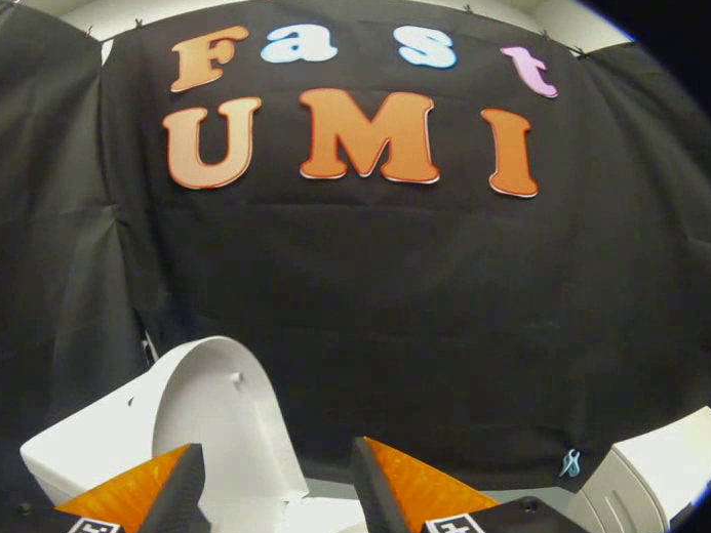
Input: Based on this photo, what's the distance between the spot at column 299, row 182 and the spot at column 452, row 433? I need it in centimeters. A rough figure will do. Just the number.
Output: 120
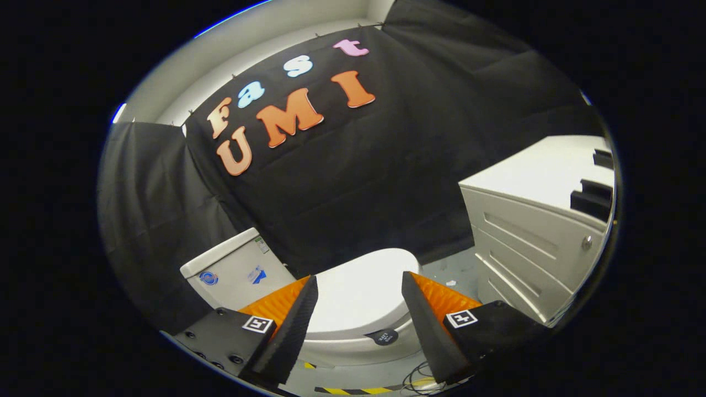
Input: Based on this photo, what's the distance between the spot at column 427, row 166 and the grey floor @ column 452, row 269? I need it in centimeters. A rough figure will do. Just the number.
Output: 83
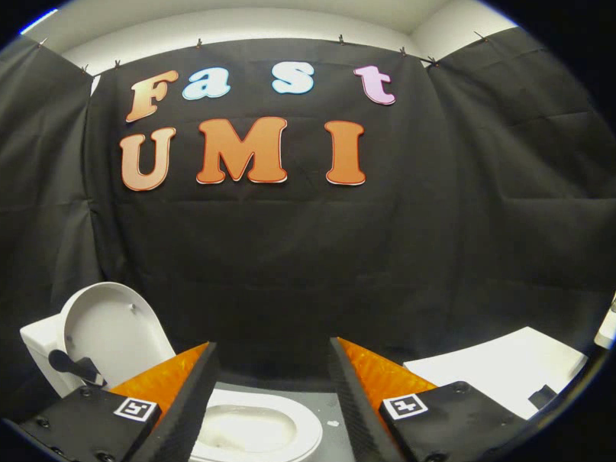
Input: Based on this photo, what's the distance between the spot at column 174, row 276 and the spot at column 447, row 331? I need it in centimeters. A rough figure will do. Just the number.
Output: 158
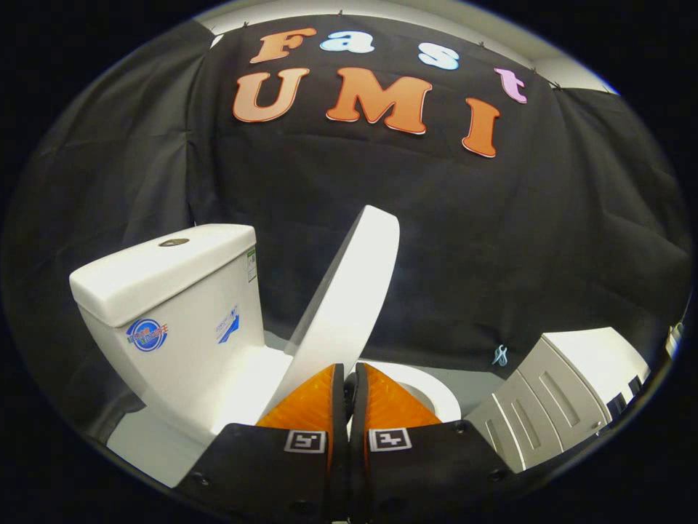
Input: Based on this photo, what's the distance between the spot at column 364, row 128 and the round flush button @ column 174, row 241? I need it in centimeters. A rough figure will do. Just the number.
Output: 91
